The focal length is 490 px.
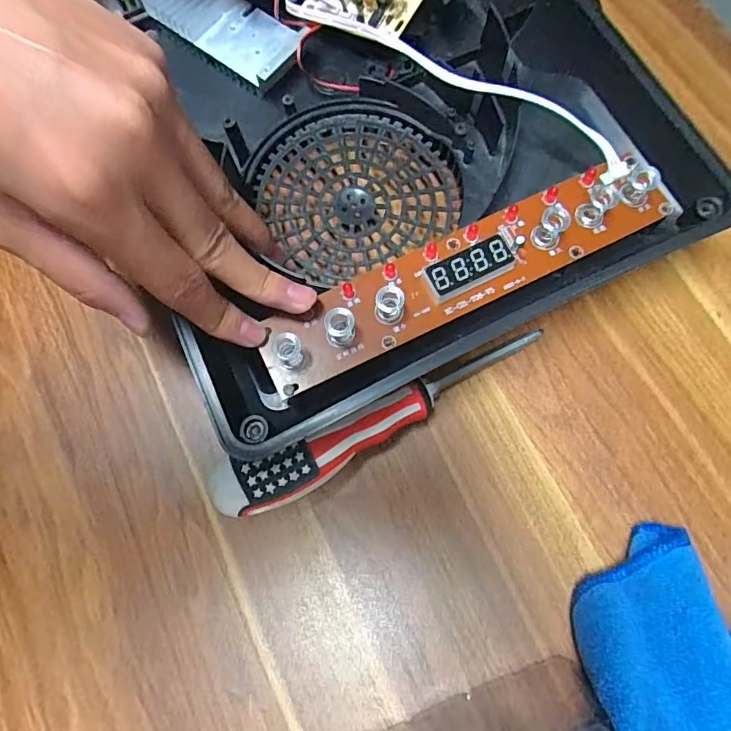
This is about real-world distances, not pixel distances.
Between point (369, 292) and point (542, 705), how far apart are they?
209 mm

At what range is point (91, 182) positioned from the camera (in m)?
0.148

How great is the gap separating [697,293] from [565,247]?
0.107 m

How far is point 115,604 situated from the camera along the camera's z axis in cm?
24.5

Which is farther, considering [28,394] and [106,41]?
[28,394]

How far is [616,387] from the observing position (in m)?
0.267

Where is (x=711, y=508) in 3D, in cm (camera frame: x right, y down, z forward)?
(17.6, 7.3, 25.0)

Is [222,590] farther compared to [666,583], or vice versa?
[222,590]

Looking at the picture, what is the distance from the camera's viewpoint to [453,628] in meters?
0.237

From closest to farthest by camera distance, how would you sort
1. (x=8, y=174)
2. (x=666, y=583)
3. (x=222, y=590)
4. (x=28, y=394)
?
(x=8, y=174), (x=666, y=583), (x=222, y=590), (x=28, y=394)

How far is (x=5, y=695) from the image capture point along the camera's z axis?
0.234m

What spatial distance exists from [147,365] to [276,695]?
0.590 ft

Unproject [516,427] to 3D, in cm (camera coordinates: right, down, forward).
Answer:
(8.1, 3.3, 26.2)

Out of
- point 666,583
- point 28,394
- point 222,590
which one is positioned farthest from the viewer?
point 28,394

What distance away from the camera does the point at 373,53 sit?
289 mm

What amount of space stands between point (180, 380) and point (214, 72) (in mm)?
190

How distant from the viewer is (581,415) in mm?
263

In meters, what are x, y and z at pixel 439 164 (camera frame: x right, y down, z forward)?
(0.043, -0.118, 0.288)

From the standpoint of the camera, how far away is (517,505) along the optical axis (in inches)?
9.92

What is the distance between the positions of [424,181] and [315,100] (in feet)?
0.268

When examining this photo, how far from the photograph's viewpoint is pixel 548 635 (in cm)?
23.6

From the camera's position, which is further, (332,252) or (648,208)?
(332,252)

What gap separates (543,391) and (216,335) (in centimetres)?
17.2
